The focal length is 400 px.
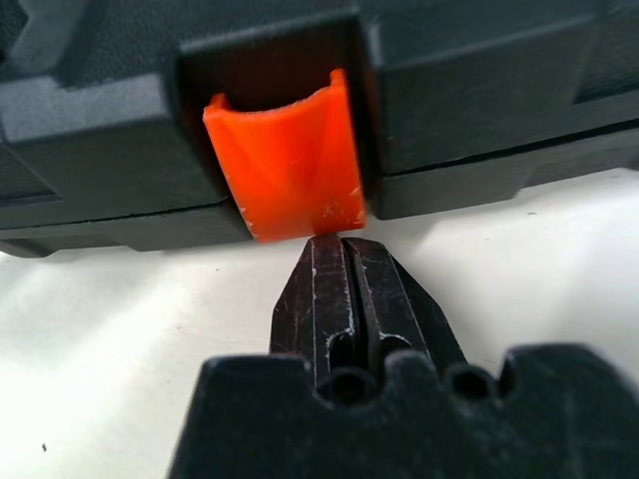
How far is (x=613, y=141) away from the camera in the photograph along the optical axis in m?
0.083

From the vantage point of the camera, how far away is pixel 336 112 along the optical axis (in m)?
0.069

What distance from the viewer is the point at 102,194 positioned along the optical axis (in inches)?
3.36

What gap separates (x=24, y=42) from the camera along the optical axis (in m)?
0.076

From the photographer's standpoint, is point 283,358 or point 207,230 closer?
point 283,358

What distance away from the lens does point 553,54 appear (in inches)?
2.42

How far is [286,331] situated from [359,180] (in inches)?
1.45

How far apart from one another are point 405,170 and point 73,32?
0.072m

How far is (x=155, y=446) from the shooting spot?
0.094m

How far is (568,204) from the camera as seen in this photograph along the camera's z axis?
0.108m

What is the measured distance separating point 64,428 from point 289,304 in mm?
70

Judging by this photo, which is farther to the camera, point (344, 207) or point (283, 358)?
point (344, 207)

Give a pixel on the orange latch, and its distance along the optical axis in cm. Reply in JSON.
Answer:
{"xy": [286, 167], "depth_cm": 8.0}

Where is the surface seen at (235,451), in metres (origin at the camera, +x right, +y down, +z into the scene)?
(-0.010, 0.026, 0.047)

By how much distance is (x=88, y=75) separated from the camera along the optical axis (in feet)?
0.227

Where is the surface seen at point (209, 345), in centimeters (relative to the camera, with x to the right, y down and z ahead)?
(-2.8, 2.8, 10.3)

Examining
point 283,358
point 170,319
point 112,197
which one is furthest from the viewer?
point 170,319

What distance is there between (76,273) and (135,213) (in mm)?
48
